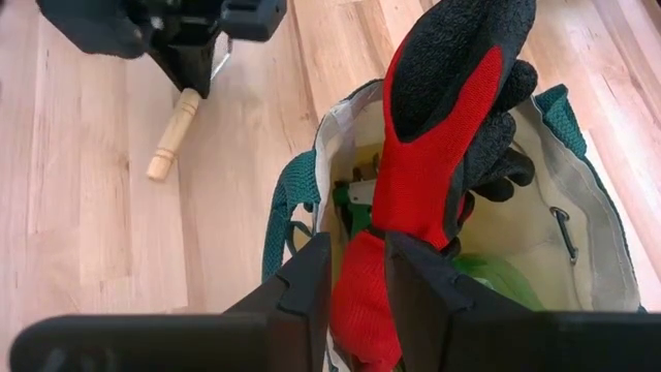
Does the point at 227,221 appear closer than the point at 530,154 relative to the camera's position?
No

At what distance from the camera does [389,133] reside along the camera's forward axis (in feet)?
0.533

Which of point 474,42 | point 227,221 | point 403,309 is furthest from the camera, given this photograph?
point 227,221

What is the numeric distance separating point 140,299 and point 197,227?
7.5cm

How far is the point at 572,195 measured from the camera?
0.531 ft

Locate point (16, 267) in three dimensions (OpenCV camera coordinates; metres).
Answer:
(-0.275, 0.069, 0.292)

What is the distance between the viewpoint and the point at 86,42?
20.3 centimetres

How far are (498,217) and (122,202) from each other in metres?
0.313

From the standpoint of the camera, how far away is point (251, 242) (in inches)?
11.62

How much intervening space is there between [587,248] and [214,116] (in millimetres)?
309

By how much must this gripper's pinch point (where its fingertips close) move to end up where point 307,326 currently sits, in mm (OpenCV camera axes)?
(-14, 5, -53)

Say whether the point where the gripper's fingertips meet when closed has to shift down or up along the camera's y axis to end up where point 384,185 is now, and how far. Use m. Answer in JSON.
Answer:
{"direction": "up", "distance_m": 0.020}

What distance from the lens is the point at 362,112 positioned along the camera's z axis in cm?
18.1

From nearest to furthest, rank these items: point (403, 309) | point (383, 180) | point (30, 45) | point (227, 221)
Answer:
point (403, 309)
point (383, 180)
point (227, 221)
point (30, 45)

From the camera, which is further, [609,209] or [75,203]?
[75,203]

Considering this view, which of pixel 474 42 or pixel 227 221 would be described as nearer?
pixel 474 42

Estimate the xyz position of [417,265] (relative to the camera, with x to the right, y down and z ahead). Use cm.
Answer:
(2.1, 1.8, 8.0)

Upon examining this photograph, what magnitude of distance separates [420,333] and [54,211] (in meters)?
0.358

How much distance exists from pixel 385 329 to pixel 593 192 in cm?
11.7

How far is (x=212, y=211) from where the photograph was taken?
30.3 cm

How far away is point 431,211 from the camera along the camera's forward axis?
0.168 metres

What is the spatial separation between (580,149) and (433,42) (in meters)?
0.086

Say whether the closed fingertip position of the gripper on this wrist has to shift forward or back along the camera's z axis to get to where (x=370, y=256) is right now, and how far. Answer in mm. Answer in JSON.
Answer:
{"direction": "forward", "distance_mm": 68}

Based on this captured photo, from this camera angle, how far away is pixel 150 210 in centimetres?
30.4

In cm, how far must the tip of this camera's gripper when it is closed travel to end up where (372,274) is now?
7.0

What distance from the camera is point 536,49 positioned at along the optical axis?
0.346 m

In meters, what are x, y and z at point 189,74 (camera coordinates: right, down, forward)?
(-0.123, -0.100, 0.295)
